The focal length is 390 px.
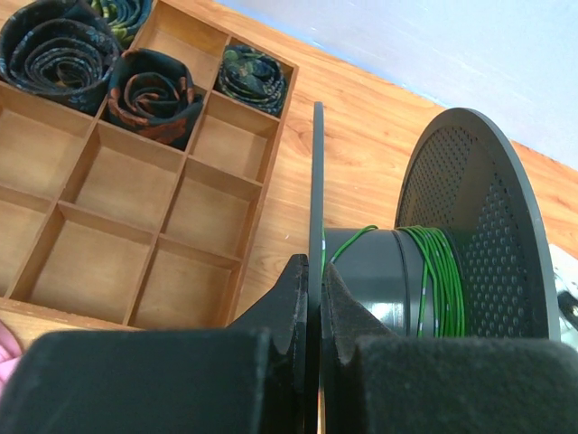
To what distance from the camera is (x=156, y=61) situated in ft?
1.284

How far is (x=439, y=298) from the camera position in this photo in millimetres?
151

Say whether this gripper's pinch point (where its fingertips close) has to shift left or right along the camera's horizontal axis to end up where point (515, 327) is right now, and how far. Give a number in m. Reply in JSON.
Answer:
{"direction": "right", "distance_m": 0.058}

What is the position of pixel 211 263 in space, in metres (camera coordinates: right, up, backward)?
(-0.079, -0.048, -0.408)

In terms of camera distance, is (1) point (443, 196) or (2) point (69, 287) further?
(2) point (69, 287)

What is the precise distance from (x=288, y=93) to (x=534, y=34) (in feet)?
1.127

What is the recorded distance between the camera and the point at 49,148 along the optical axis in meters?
0.387

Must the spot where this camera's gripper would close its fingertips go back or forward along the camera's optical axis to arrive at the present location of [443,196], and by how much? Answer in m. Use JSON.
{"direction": "forward", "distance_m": 0.022}

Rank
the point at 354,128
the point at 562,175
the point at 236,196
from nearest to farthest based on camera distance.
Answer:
the point at 236,196 < the point at 354,128 < the point at 562,175

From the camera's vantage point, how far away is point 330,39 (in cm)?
55.7

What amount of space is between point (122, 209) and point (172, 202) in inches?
1.93

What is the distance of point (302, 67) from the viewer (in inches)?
21.60

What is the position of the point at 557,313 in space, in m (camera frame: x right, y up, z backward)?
(0.073, -0.026, -0.099)

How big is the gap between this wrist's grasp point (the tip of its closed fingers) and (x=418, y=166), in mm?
96

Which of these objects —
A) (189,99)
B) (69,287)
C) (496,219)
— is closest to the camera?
(496,219)

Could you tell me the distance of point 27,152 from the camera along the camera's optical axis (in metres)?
0.380

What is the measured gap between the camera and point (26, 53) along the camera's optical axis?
0.364 m

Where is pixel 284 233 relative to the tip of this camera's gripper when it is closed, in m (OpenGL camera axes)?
(-0.014, 0.000, -0.311)

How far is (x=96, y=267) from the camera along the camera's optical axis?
0.373m

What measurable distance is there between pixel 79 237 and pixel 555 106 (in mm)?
699

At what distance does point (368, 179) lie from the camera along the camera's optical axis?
1.747ft

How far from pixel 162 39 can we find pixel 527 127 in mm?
602

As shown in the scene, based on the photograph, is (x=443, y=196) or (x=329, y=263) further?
(x=443, y=196)

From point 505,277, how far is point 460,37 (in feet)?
1.660

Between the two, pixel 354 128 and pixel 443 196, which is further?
pixel 354 128

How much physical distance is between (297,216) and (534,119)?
0.473 m

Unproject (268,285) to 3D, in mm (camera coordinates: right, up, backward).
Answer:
(-22, -75, -433)
